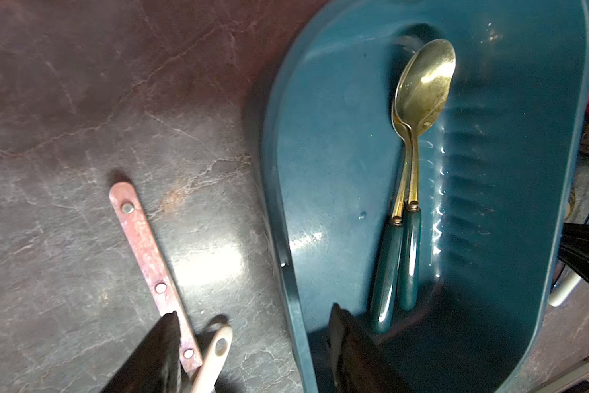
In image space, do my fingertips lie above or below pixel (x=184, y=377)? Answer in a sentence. In the image, the fingertips are above pixel (x=184, y=377).
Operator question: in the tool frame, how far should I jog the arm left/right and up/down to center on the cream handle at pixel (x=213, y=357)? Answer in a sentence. The gripper should go 0.026 m to the left and 0.082 m down.
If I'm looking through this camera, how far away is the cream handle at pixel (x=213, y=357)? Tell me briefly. Looks like 0.166 m.
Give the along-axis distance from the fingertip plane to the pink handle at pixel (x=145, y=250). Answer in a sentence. That'd be 0.044 m.
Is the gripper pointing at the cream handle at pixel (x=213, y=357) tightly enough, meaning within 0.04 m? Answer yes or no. no
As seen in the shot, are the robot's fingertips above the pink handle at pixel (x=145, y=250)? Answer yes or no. No.
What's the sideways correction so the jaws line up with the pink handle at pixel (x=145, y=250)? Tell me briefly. About 0.057 m to the left, I think.
